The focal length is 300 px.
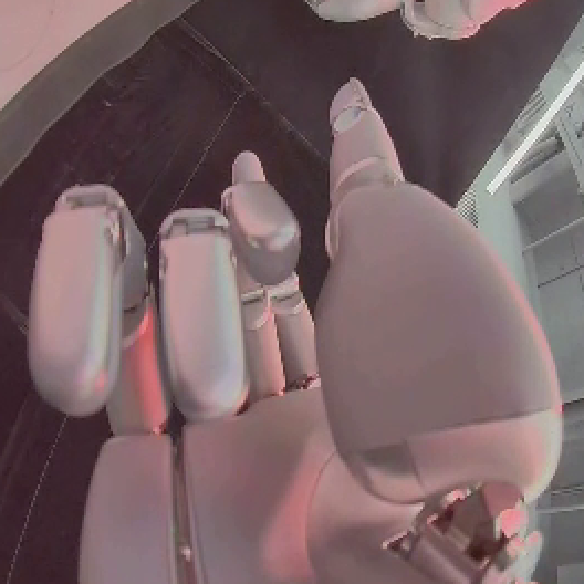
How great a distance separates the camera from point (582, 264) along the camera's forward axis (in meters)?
1.951

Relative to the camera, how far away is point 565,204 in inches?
80.33

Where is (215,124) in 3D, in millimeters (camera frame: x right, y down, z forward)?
(-238, -387, 817)

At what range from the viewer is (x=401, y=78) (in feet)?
3.074

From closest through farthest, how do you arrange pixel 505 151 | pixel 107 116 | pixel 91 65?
pixel 91 65 → pixel 107 116 → pixel 505 151

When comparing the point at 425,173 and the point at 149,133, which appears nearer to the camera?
the point at 149,133

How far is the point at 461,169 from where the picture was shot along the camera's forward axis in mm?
1152

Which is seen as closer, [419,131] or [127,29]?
[127,29]

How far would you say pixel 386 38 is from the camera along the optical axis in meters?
0.854

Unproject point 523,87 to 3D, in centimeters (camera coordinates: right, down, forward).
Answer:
(100.4, -67.6, 89.9)

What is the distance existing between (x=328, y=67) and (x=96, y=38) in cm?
88.5

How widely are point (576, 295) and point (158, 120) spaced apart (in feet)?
10.799

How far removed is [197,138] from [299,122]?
360mm

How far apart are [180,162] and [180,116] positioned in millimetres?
107

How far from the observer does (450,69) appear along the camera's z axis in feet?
2.952

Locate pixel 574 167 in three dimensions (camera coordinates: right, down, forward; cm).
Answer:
(241.2, -73.7, 170.8)

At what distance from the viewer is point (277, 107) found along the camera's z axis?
0.916 m

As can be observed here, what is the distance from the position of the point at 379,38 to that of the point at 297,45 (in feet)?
0.989

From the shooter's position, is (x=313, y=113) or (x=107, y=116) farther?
(x=313, y=113)

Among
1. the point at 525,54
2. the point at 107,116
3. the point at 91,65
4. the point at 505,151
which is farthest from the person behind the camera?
the point at 505,151

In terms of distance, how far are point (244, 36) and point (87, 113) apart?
509mm

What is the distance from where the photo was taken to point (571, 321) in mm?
1990

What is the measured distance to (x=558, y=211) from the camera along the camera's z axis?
6.879ft
